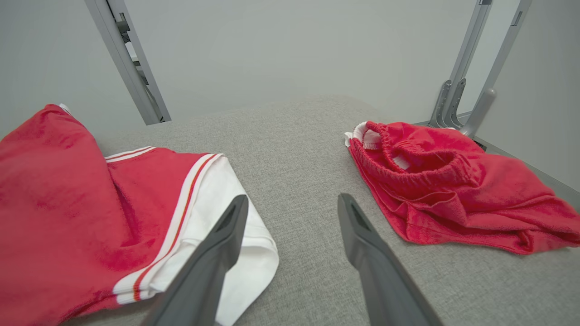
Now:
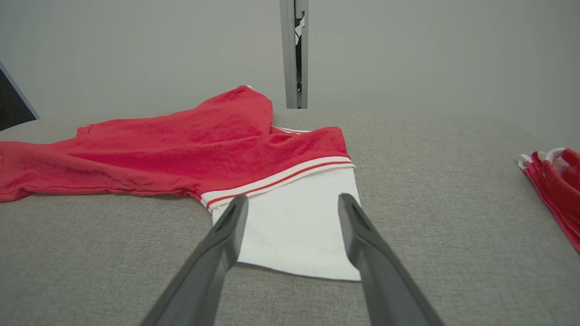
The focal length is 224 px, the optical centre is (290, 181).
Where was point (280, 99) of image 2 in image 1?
[134, 116]
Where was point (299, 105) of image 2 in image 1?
[160, 116]
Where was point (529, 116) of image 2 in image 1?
[379, 85]
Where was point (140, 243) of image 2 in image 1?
out of view
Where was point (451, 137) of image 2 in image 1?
[286, 129]
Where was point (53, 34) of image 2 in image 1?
out of view
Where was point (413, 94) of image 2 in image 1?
[276, 85]
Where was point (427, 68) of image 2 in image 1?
[280, 57]
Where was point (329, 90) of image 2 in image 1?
[189, 96]
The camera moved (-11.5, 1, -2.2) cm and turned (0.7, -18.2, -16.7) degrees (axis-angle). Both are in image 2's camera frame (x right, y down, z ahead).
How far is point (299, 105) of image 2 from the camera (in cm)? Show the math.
Match in image 1: (160, 116)
Lens distortion: small
With the camera's turn undone = (160, 116) rotated by (-0.7, 18.2, 16.7) degrees = (262, 104)
Parallax in x = 262 - 299 = -37 px
Pixels from centre = 262 - 290 = -28 px
Depth = (focal length * move right - pixels from centre * move ahead) / parallax = (224 * (-11.5) - (-28) * (-2.2)) / (-37) = (-2576 - 61.6) / (-37) = -2637.6 / (-37) = 71.3 cm
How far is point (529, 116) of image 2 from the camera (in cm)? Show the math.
Match in image 1: (379, 85)
Lens distortion: too large to triangulate
Depth: about 63.0 cm
